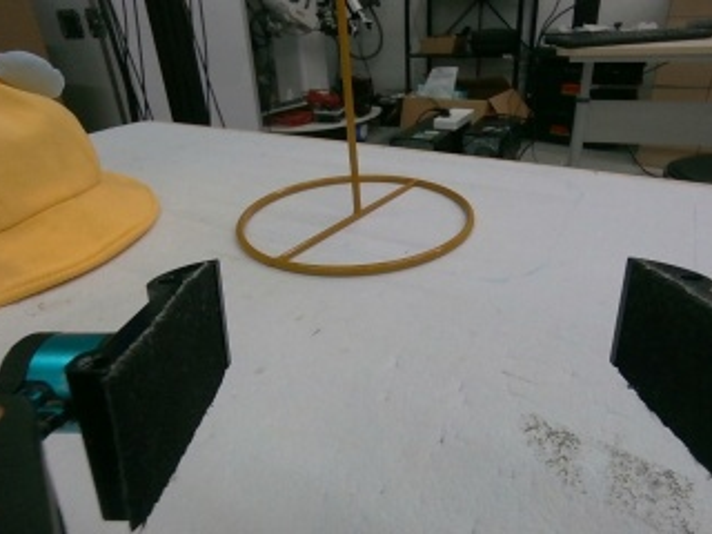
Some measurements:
what is distance of the spot at column 248, row 508 to the camera
A: 14.0 centimetres B: 6.4 centimetres
A
what is distance between the spot at column 223, row 228 and the spot at column 517, row 272
A: 5.6 centimetres B: 12.7 centimetres C: 8.4 centimetres D: 19.0 centimetres
D
What's the distance from my viewpoint to the spot at column 368, row 74?
A: 305.0 centimetres B: 1336.0 centimetres C: 816.5 centimetres D: 499.1 centimetres
A
How far does the spot at column 223, row 228 lie from the point of view of this shot?
A: 47.5 centimetres B: 15.0 centimetres C: 22.1 centimetres D: 32.4 centimetres
D
Camera-to-spot at column 517, row 272 range?
A: 45.6 centimetres B: 84.2 centimetres C: 155.6 centimetres D: 24.7 centimetres
D
What's the depth of the spot at column 301, row 350 in this frame?
A: 20.3 centimetres B: 38.7 centimetres
A
Can you estimate how far the spot at column 390, row 383 is from the spot at column 248, row 508?
A: 6.6 centimetres B: 4.1 centimetres
A
What distance separates the spot at column 390, row 383 from the camera?
A: 18.1 centimetres B: 8.4 centimetres
A
